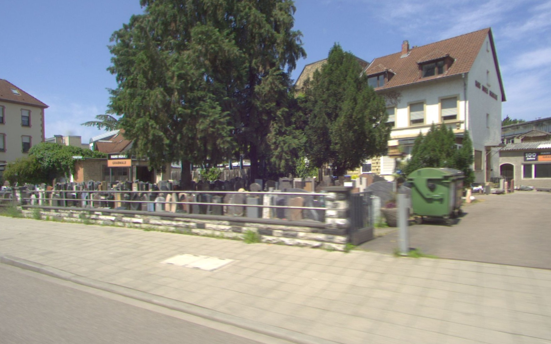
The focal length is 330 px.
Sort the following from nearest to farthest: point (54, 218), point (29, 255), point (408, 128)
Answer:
point (29, 255) < point (54, 218) < point (408, 128)

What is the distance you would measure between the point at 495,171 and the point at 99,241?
3119 centimetres

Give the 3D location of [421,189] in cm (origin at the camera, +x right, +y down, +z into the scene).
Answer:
(375, 43, 855)

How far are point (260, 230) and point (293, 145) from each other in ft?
34.7

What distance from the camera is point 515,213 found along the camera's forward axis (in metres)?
11.0

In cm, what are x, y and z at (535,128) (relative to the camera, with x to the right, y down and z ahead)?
(2981, -472, 3815)

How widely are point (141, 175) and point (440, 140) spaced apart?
117 feet

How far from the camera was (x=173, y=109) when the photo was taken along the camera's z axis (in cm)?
1238

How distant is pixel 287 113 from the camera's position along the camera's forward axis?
1884 cm

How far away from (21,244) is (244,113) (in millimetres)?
11445

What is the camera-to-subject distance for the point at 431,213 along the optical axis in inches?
334

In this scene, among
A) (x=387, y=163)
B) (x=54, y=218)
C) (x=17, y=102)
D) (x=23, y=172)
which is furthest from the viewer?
(x=17, y=102)

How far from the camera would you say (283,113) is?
1787cm

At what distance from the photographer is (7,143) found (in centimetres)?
4207

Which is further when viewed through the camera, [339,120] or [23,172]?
[23,172]

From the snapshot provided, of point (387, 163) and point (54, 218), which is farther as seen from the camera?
point (387, 163)

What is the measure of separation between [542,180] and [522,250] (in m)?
28.5

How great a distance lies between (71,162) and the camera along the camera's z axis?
1245 inches

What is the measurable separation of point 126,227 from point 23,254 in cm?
282

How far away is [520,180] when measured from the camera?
94.8 ft

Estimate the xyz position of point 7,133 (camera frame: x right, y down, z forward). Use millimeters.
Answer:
(-33840, -4657, 42112)

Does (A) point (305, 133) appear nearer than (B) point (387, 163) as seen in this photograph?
Yes

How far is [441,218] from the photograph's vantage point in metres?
8.37
